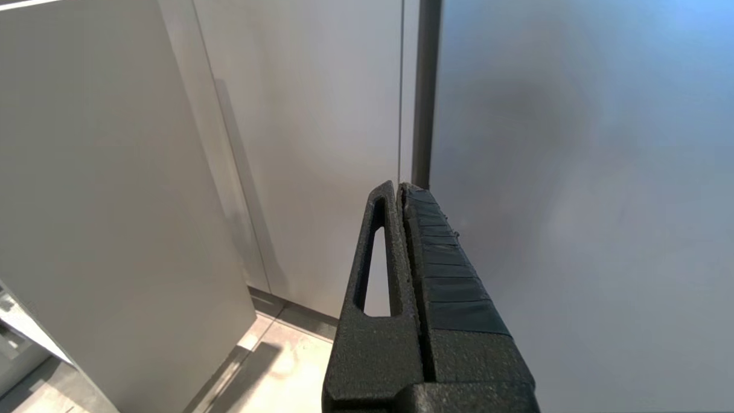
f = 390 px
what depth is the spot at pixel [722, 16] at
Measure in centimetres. 26.6 centimetres
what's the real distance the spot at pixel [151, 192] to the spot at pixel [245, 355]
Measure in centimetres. 52.3 centimetres
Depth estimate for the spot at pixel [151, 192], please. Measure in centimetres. 55.0 centimetres
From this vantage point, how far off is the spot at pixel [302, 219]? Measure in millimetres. 718 millimetres
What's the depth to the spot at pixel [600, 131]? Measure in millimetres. 340 millimetres
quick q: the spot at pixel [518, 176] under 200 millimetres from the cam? no
